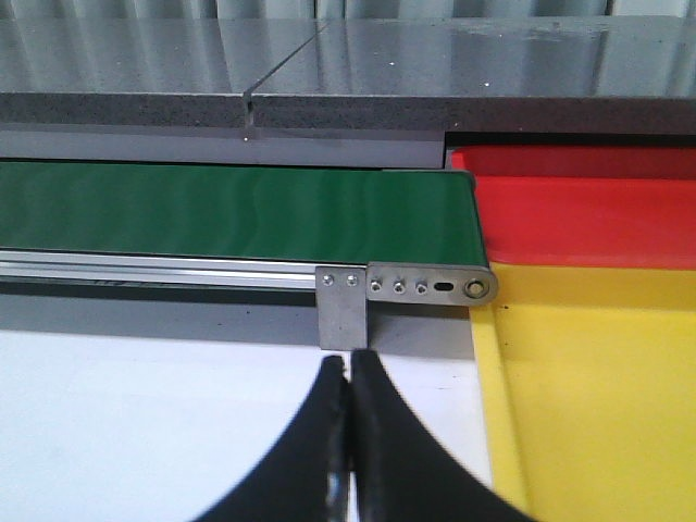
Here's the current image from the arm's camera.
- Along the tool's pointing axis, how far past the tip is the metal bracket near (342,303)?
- About 21.8 centimeters.
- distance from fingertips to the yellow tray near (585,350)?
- 29.3 centimeters.
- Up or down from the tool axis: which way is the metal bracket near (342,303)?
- Down.
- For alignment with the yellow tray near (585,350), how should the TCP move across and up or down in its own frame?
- Right: 15.7 centimeters / down: 12.0 centimeters.
